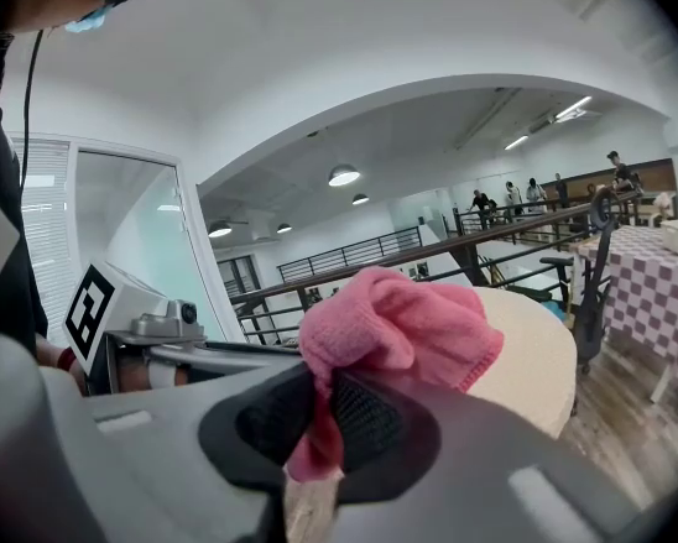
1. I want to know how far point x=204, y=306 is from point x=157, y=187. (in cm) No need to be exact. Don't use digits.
one hundred forty-three centimetres
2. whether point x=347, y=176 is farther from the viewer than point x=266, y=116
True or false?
true
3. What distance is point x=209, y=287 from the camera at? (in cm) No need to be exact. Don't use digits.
one hundred sixty centimetres
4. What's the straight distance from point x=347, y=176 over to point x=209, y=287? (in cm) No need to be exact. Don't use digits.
two hundred eighty-one centimetres
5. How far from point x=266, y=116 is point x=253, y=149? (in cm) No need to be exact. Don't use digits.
thirty-four centimetres
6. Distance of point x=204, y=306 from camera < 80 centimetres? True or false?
false
